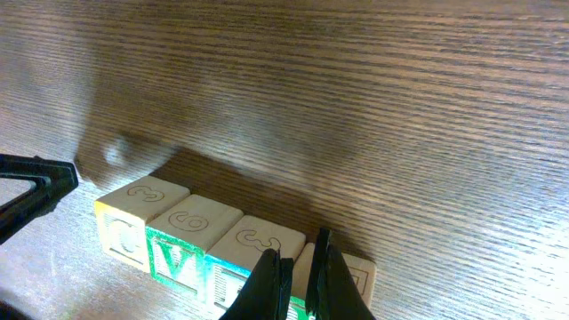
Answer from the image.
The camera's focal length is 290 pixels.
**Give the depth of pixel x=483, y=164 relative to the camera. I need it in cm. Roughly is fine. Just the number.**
9

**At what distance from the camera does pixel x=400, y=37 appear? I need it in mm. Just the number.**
87

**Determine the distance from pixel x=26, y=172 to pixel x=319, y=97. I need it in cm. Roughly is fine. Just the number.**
15

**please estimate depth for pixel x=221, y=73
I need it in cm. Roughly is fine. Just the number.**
12

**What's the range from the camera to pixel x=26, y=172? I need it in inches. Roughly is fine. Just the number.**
6

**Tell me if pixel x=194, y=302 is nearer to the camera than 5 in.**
no

